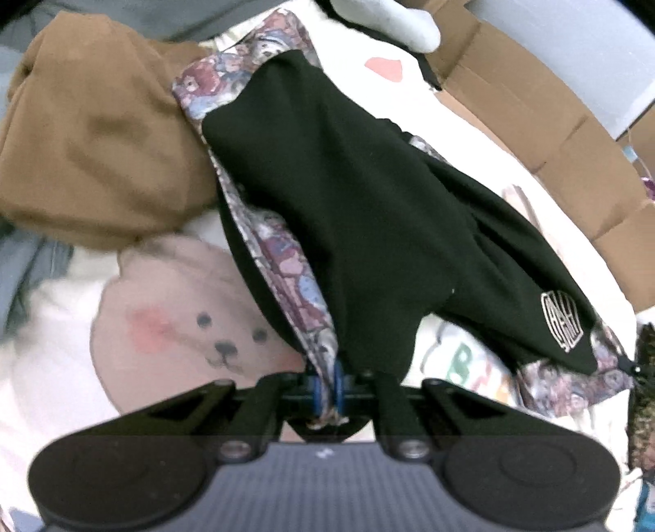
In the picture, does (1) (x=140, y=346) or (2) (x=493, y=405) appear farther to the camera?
(1) (x=140, y=346)

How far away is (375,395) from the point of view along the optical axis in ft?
0.322

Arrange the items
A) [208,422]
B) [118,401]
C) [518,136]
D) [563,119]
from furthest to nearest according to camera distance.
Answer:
[518,136] → [563,119] → [118,401] → [208,422]

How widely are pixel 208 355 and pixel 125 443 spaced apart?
18.5cm

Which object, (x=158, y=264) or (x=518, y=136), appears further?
(x=518, y=136)

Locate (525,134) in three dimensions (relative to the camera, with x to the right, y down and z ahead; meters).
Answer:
(0.446, -0.352, 0.514)

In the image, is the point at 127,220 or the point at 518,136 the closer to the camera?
the point at 127,220

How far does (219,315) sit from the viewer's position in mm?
248

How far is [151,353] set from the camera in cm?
21.7

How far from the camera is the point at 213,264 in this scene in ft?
0.859

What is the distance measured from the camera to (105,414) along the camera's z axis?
186 millimetres

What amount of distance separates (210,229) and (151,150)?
0.327 feet

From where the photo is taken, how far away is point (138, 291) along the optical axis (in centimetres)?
22.9

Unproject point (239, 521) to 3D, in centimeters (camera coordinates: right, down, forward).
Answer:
(-1.6, 4.0, 4.0)

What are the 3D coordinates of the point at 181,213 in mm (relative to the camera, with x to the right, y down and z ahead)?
(-136, -71, 253)

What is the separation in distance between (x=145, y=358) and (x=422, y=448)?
23.1 cm

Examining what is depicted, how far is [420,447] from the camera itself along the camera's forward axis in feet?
0.203

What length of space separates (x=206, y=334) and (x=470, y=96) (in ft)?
2.475

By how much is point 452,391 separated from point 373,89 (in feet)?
1.543

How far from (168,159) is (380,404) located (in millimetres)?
265

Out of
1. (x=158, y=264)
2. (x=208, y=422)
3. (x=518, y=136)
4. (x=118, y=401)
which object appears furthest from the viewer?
(x=518, y=136)

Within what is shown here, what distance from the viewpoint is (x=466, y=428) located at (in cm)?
6.8

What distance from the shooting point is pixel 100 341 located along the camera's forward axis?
20.3 cm
